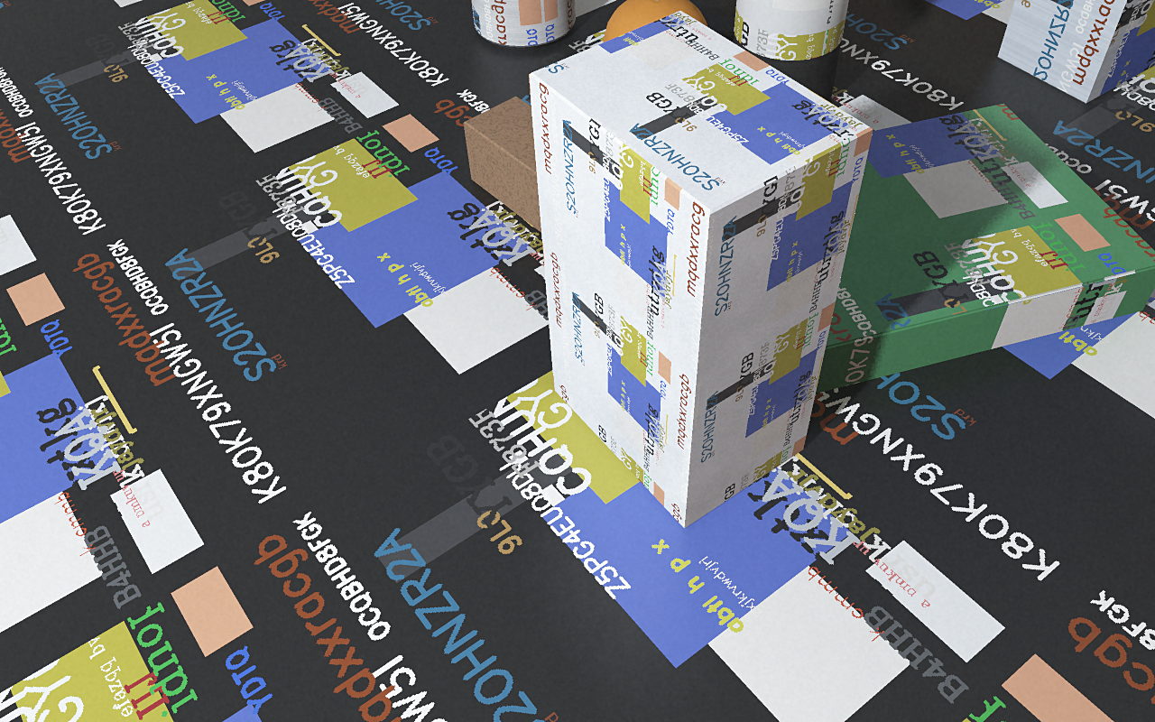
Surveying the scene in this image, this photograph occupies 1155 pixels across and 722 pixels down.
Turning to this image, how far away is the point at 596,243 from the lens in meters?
0.343

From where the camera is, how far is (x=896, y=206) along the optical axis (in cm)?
47.6

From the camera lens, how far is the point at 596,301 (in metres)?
0.365

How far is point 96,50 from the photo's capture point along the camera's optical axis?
655 mm

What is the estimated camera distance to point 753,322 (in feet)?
1.076

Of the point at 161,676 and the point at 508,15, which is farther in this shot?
the point at 508,15

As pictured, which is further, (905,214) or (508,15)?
(508,15)

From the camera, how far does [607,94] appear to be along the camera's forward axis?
1.038 ft

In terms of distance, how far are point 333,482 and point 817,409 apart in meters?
0.208

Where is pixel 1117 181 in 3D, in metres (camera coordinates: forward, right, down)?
(0.529, 0.285, -0.094)

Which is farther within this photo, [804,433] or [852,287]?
[852,287]

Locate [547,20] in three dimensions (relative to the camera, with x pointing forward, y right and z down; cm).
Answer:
(62.2, -1.9, -21.1)

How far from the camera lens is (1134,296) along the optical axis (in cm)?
45.5

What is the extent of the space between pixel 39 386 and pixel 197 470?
0.324ft

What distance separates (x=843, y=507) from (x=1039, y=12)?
13.76 inches

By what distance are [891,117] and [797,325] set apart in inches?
11.00

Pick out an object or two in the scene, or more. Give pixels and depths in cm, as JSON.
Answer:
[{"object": "box", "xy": [691, 252], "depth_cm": 29.4}]

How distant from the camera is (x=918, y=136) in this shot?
51.2 cm
